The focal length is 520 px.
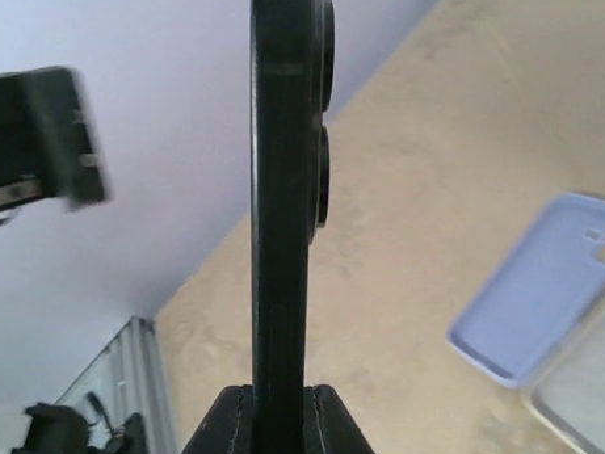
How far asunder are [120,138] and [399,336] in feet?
1.589

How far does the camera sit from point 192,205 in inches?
31.06

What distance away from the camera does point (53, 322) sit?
2.595 ft

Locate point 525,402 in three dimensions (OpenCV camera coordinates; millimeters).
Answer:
(143, 113, 333)

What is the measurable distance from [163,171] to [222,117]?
11.8cm

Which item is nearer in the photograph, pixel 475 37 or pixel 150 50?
pixel 475 37

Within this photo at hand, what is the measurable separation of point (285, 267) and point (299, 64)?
26 mm

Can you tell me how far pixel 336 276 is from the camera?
0.549 meters

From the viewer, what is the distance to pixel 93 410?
733mm

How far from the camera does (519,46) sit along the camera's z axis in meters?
0.564

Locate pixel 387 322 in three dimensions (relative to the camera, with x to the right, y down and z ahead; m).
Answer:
(0.076, 0.086, 0.466)

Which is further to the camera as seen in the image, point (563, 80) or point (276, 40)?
point (563, 80)

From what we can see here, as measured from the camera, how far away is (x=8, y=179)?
232 millimetres

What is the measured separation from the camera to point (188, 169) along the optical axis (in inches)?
30.10

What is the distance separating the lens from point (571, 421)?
0.315 meters

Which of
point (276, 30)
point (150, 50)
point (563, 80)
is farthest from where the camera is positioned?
point (150, 50)

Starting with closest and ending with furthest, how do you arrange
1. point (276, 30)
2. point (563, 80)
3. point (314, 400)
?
point (276, 30) → point (314, 400) → point (563, 80)

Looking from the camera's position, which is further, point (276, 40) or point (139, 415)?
point (139, 415)

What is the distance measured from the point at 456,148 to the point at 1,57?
555 mm

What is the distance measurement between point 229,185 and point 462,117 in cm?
37.4

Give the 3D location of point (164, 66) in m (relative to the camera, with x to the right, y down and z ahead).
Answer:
(-0.188, -0.219, 0.695)

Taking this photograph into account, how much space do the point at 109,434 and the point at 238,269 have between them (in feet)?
0.915

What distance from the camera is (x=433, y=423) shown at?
14.93 inches
